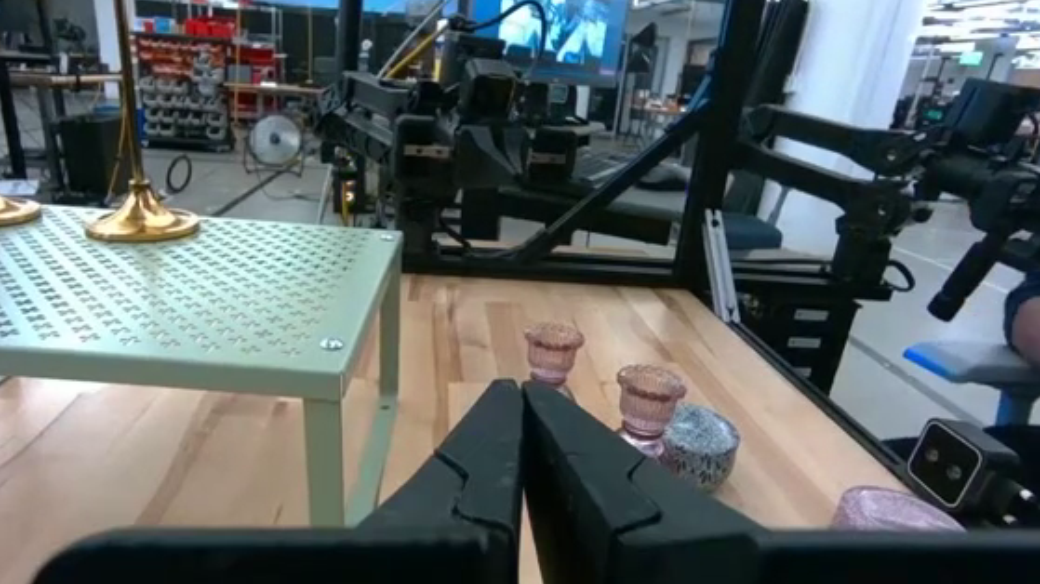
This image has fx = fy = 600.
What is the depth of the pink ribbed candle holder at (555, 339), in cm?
37.8
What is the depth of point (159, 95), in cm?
368.0
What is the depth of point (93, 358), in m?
0.225
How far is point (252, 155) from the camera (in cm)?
366.2
